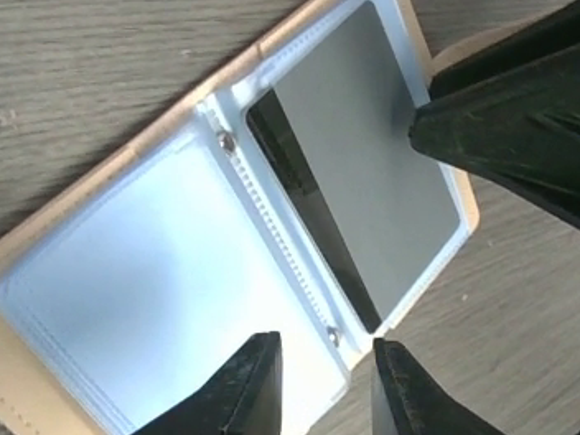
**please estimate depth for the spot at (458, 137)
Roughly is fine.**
I'd say 0.20 m.

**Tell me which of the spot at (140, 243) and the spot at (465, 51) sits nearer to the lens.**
the spot at (140, 243)

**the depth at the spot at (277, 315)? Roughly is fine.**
It's roughly 0.20 m from the lens.

